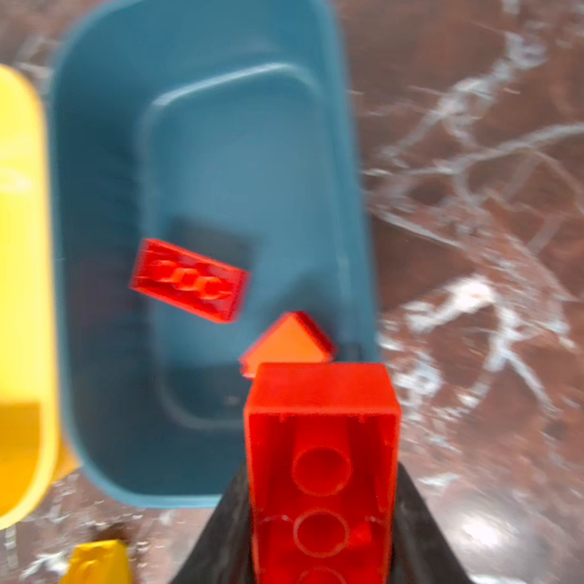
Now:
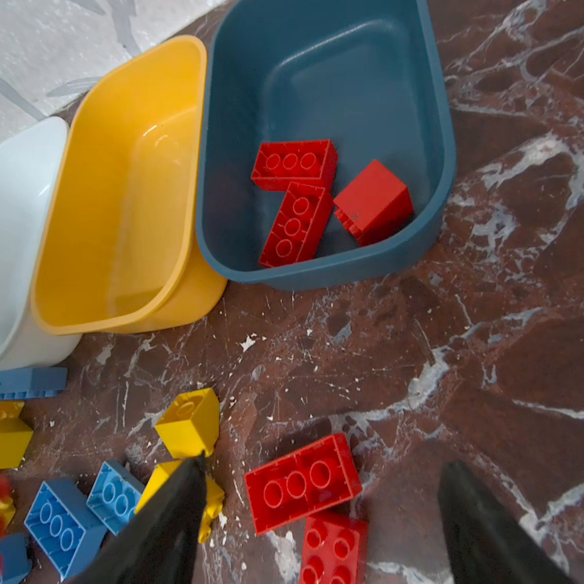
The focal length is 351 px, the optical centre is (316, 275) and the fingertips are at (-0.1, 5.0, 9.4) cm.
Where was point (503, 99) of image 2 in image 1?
[437, 218]
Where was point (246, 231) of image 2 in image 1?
[135, 367]
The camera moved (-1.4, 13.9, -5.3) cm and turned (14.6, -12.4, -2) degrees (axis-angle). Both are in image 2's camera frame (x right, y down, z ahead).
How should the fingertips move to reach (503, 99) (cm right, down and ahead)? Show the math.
Match in image 1: (437, 218)
Lens distortion: small
Corrected for the turn = (437, 218) rotated by (-14.6, 12.4, 2) degrees = (530, 313)
Parallax in y = 313 - 99 = 214 px
Pixels from centre = 313 - 275 = 38 px
Depth = (focal length * move down - pixels from centre * move ahead) / parallax = (351 * 13.9 - 38 * (-5.3)) / 214 = (4878.9 - (-201.4)) / 214 = 5080.3 / 214 = 23.7 cm
Right of the camera ≈ 12.7 cm
Down from the camera ≈ -11.1 cm
From the fingertips = (right, down, depth) - fingertips = (12.7, -11.1, 23.7) - (-0.1, 5.0, 9.4) = (12.8, -16.1, 14.3) cm
Would the fingertips close on that exact spot? no
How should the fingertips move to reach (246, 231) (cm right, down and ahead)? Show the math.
Match in image 1: (135, 367)
Lens distortion: small
Corrected for the turn = (135, 367) rotated by (-14.6, 12.4, 2) degrees = (206, 453)
Parallax in y = 453 - 231 = 222 px
Pixels from centre = 453 - 275 = 178 px
Depth = (focal length * move down - pixels from centre * move ahead) / parallax = (351 * 13.9 - 178 * (-5.3)) / 222 = (4878.9 - (-943.4)) / 222 = 5822.3 / 222 = 26.2 cm
Right of the camera ≈ -5.3 cm
Down from the camera ≈ -3.1 cm
From the fingertips = (right, down, depth) - fingertips = (-5.3, -3.1, 26.2) - (-0.1, 5.0, 9.4) = (-5.2, -8.1, 16.8) cm
Would the fingertips close on that exact spot? no
